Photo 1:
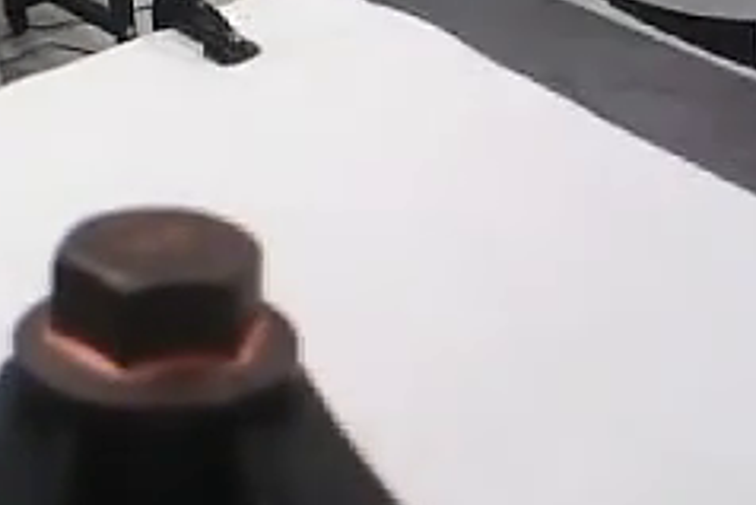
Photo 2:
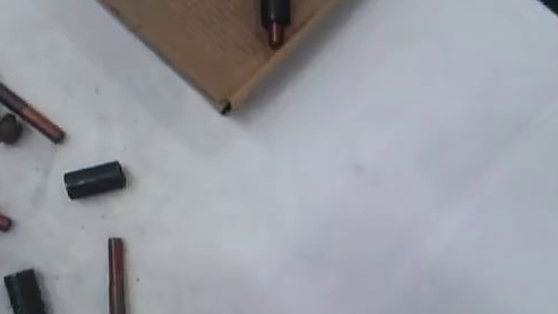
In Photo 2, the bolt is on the left.
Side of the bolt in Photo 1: left.
